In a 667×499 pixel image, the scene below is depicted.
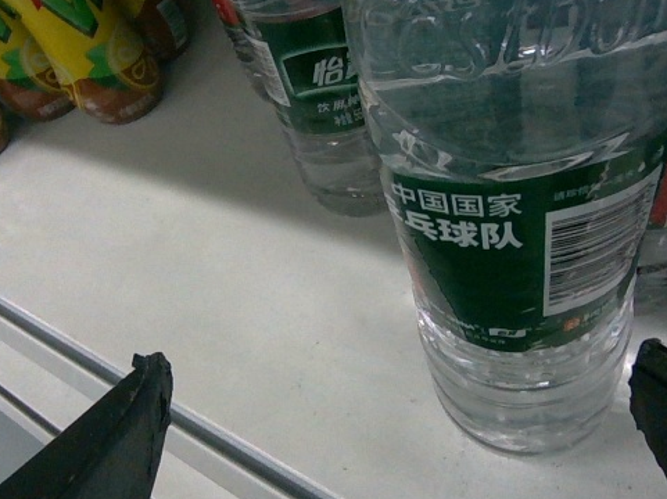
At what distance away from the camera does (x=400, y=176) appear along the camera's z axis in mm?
92

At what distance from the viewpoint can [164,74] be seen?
424mm

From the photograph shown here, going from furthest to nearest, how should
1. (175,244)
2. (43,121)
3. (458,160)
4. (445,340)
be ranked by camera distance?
(43,121)
(175,244)
(445,340)
(458,160)

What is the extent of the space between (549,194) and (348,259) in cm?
18.6

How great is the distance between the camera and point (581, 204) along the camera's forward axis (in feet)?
0.287

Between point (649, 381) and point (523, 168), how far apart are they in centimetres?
4.3

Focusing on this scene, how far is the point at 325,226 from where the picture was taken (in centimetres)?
28.6

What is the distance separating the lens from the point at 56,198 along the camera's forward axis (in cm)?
36.3

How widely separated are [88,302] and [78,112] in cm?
19.4

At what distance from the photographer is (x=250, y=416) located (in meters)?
0.231

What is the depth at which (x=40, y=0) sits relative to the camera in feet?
1.052

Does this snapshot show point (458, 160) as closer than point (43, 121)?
Yes

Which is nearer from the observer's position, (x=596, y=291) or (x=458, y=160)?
(x=458, y=160)

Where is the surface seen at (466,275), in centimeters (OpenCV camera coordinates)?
(2.5, 0.5, 10.3)

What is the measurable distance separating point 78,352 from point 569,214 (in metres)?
0.261

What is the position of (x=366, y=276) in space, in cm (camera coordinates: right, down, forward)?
(1.6, 1.3, 26.0)

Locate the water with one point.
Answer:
(522, 244)

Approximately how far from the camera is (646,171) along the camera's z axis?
90mm
